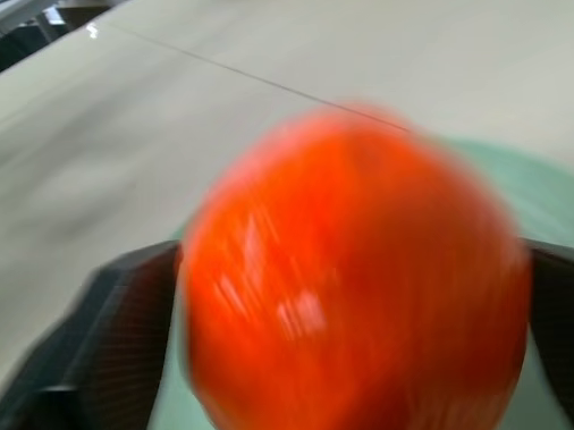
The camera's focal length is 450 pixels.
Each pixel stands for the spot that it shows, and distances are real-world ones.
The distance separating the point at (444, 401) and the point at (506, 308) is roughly 0.018 meters.
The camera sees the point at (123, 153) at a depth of 0.325 meters.
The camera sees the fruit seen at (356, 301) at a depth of 0.063 meters.
